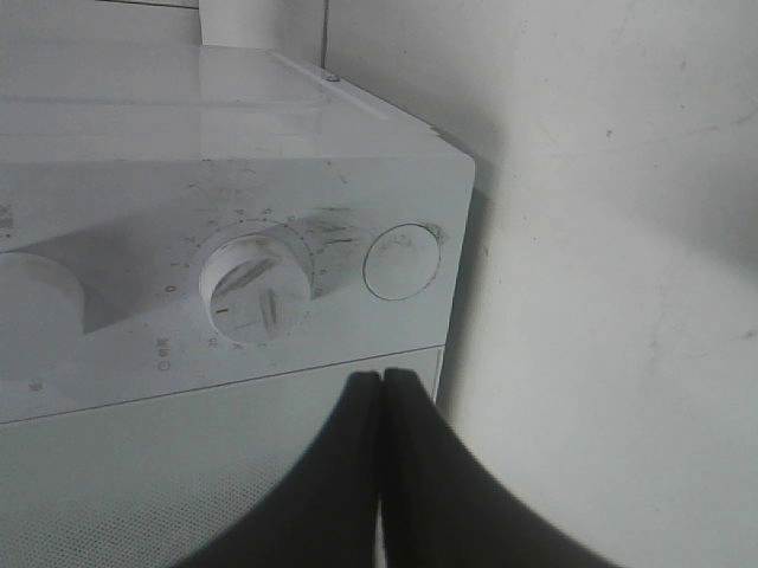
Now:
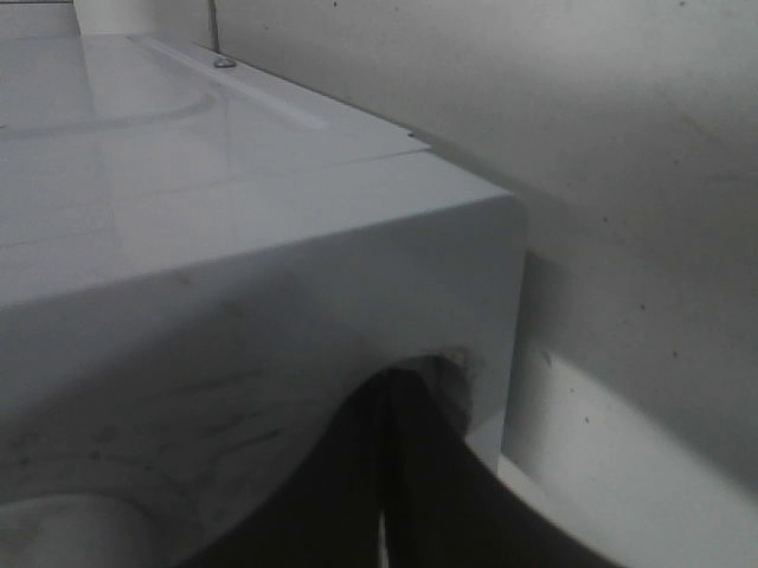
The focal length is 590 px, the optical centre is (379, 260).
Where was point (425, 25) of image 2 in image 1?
[449, 72]
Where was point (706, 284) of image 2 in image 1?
[545, 203]
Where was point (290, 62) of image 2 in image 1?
[372, 81]
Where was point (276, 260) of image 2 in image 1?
[362, 163]
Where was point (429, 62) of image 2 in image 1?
[449, 92]
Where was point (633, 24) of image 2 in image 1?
[529, 86]
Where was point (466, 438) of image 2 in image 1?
[435, 275]
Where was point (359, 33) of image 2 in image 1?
[415, 71]
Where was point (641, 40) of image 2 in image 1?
[531, 94]
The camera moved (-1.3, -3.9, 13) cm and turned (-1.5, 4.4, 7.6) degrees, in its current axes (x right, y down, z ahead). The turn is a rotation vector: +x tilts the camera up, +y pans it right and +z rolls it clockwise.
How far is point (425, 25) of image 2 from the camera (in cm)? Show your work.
In image 1: (449, 72)
Lens distortion: small
With the camera's turn undone = (449, 72) rotated by (1.5, -4.4, -7.6) degrees = (377, 51)
Disparity in x = 377 − 425 = -48 px
Pixels from centre = 377 − 379 = -2 px
Depth = (focal length × move right − pixels from centre × move ahead) / disparity = (590 × (-1.3) − (-2) × 13) / (-48) = (-767 − (-26)) / (-48) = -741 / (-48) = 15.4 cm
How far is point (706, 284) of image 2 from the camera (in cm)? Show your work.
In image 1: (545, 203)
Lens distortion: small
With the camera's turn undone = (545, 203) rotated by (1.5, -4.4, -7.6) degrees = (488, 170)
Disparity in x = 488 − 706 = -218 px
Pixels from centre = 488 − 379 = 109 px
Depth = (focal length × move right − pixels from centre × move ahead) / disparity = (590 × (-1.3) − 109 × 13) / (-218) = (-767 − 1417) / (-218) = -2184 / (-218) = 10.0 cm
